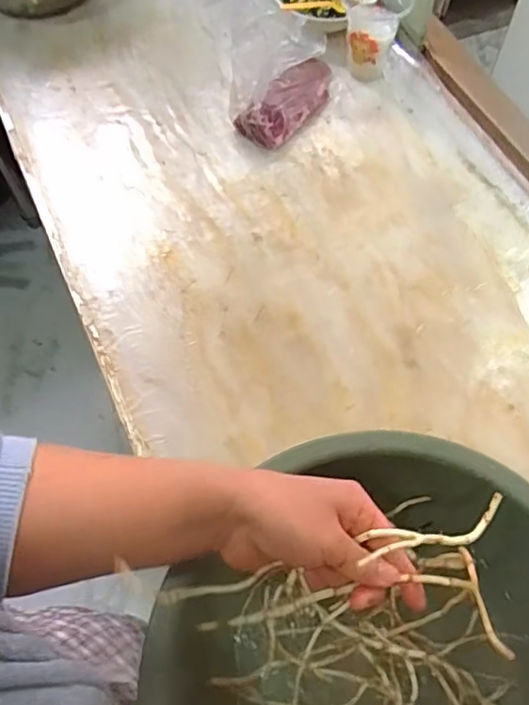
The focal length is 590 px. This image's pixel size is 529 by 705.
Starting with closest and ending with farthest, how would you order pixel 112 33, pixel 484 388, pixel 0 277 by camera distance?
pixel 484 388 → pixel 112 33 → pixel 0 277

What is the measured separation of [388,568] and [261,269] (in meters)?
0.362

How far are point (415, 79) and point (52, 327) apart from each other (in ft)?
3.148

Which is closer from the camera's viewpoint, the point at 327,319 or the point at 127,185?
the point at 327,319

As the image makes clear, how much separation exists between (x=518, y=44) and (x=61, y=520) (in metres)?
1.412

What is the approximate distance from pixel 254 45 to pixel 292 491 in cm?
54.7

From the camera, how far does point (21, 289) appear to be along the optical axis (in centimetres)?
143.8

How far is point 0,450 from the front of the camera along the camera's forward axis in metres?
0.334

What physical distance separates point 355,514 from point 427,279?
0.345 metres

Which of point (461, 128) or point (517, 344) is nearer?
point (517, 344)

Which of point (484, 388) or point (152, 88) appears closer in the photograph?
point (484, 388)

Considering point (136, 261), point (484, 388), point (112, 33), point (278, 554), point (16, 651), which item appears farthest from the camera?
point (112, 33)

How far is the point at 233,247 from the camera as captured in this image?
65.0 centimetres

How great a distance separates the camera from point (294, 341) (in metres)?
0.592

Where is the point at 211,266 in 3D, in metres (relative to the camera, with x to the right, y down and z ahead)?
(-0.055, -0.091, 0.637)

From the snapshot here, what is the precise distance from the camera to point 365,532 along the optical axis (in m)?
0.364

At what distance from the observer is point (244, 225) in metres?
0.662

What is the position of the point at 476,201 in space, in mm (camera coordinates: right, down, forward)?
(246, -173, 674)

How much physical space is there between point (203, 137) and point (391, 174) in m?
0.229

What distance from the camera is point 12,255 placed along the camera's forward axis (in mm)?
1455

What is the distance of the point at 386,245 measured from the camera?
652 millimetres

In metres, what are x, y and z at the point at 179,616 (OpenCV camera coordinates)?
(-0.062, 0.197, 0.438)

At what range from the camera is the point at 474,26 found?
78.23 inches
